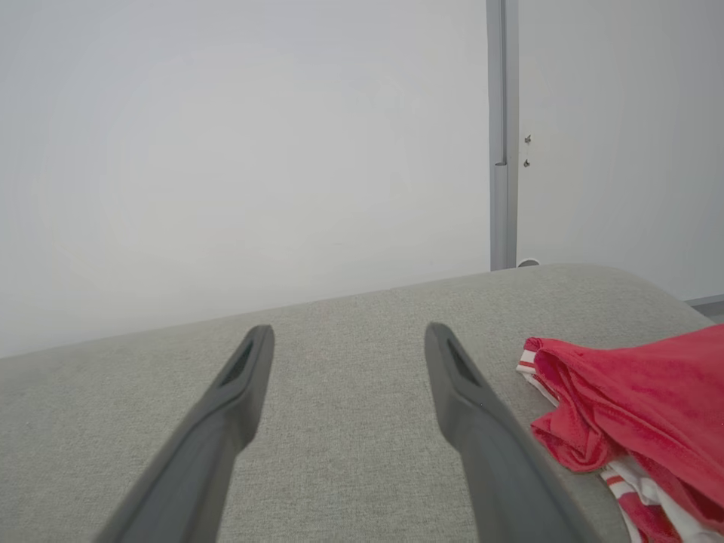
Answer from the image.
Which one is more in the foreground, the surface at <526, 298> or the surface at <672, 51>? surface at <526, 298>
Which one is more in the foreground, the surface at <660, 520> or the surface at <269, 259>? surface at <660, 520>
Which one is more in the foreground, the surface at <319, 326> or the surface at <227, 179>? surface at <319, 326>
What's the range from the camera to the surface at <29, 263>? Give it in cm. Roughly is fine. 60
